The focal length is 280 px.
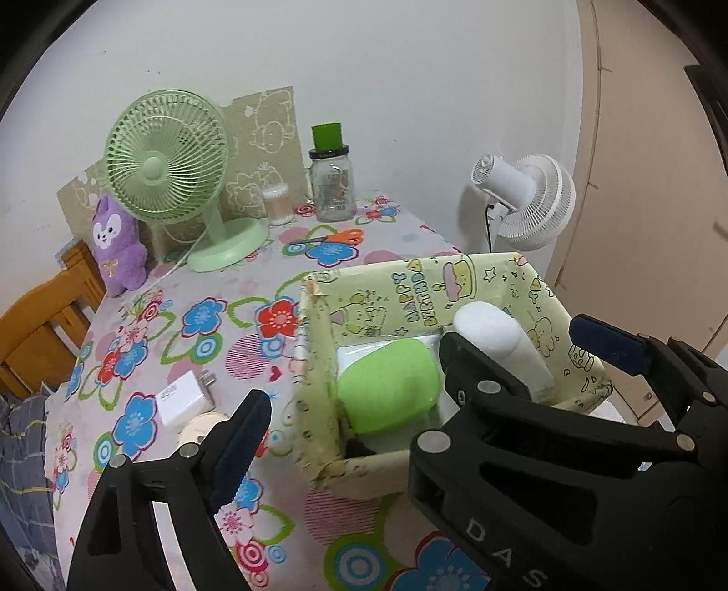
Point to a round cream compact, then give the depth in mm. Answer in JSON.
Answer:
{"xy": [199, 430], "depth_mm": 218}

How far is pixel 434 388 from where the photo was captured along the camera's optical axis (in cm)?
19.6

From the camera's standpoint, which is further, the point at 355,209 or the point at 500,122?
the point at 500,122

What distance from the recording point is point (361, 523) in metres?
0.17

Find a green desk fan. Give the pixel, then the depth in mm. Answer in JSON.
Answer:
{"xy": [168, 164], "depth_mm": 257}

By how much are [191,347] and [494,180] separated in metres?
0.69

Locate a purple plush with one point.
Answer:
(116, 242)

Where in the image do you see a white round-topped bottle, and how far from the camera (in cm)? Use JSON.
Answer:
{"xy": [493, 336], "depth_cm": 18.8}

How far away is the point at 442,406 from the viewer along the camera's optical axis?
0.630 ft

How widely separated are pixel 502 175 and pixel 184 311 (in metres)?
0.71

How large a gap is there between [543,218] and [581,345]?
57.4cm

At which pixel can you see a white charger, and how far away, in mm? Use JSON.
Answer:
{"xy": [184, 398], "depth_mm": 224}

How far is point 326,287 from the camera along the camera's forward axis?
8.76 inches

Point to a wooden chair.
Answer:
(41, 318)

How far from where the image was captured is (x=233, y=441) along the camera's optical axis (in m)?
0.08

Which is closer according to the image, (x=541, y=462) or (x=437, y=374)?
(x=541, y=462)

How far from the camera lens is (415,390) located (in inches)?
7.83

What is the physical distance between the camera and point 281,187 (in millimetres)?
489

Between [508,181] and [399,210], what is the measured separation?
300 mm

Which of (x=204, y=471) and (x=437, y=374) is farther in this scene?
(x=437, y=374)

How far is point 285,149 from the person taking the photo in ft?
1.65

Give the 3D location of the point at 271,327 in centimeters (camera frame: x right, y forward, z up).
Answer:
(-11.4, 32.1, -1.2)

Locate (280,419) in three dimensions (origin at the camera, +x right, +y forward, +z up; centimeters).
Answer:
(-8.0, 23.6, -9.4)
